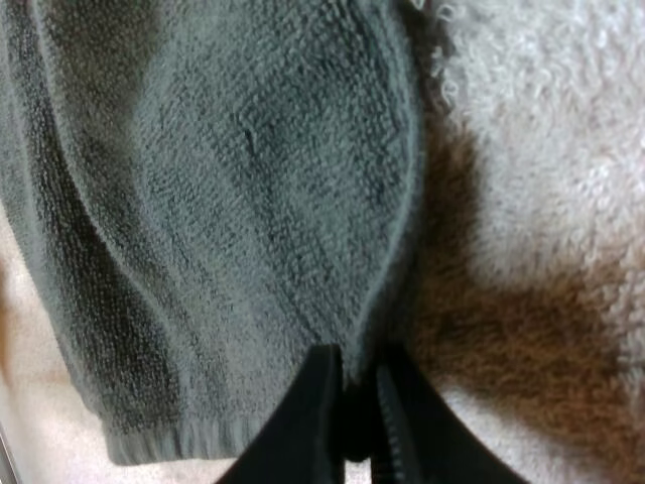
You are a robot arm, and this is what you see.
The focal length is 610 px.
At what distance from the camera does the spot at pixel (278, 71) appear? Round it.
0.12 meters
Compare the depth of the spot at pixel (117, 252) and the spot at pixel (422, 267). Which is farther?
The spot at pixel (117, 252)
What's the distance to the spot at pixel (170, 102) from the camera position? Round it.
0.16 meters
